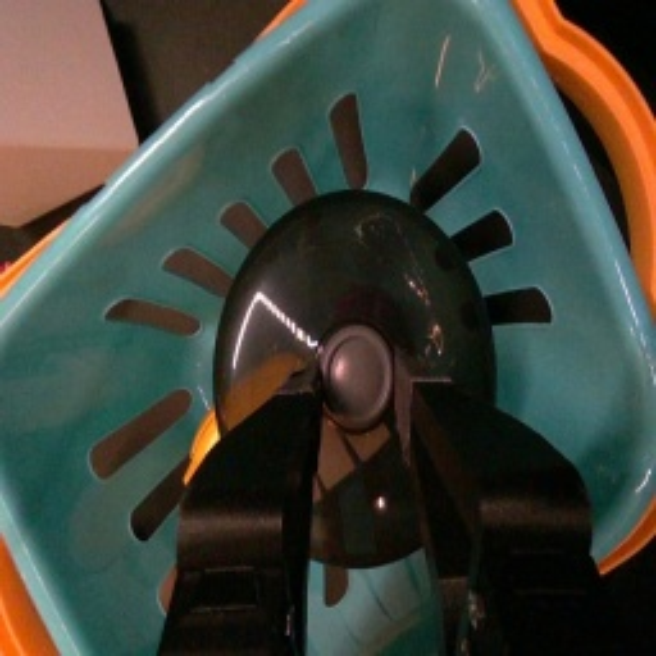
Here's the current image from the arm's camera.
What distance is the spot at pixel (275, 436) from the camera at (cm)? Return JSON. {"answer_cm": 9.3}
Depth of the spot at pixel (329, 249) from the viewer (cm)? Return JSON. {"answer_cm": 15.5}
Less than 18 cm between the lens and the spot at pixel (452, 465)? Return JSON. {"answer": true}
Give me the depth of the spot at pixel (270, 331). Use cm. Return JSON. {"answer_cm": 15.5}
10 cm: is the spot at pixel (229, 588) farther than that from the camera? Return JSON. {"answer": false}
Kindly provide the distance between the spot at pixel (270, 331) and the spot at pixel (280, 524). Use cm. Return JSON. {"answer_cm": 8.7}
